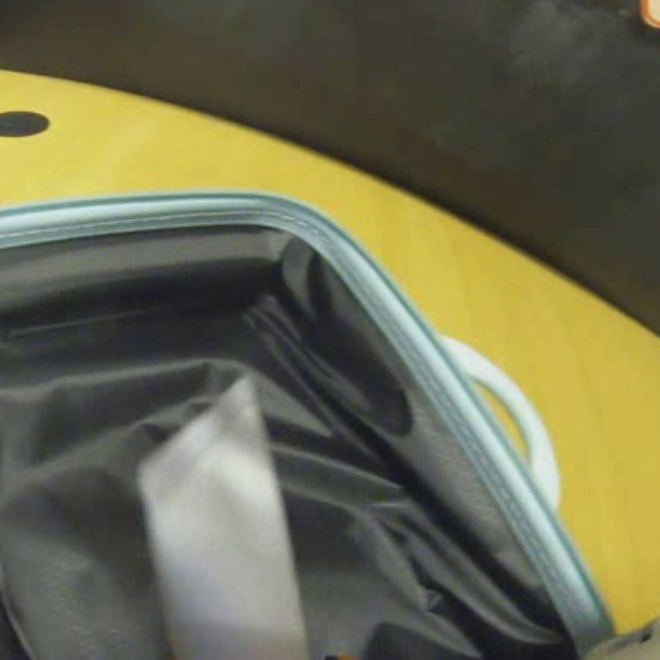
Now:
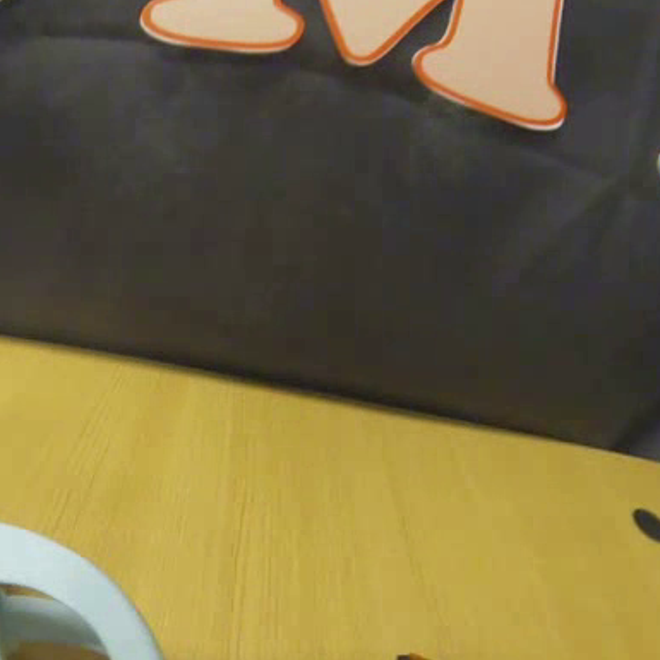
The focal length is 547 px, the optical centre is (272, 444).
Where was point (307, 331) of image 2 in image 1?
[522, 192]
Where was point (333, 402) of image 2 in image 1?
[513, 253]
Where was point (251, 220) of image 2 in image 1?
[520, 93]
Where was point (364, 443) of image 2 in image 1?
[539, 294]
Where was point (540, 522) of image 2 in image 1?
[647, 394]
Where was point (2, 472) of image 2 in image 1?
hidden
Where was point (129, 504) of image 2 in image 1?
hidden
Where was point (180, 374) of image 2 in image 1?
[398, 196]
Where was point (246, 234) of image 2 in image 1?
[511, 102]
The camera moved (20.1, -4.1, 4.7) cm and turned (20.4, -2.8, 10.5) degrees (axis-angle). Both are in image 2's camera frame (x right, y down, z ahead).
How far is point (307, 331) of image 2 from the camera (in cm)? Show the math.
Match in image 1: (522, 192)
Lens distortion: too large to triangulate
Depth by eye ≈ 47.3 cm
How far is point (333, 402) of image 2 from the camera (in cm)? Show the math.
Match in image 1: (513, 253)
Lens distortion: too large to triangulate
Depth by eye ≈ 52.5 cm
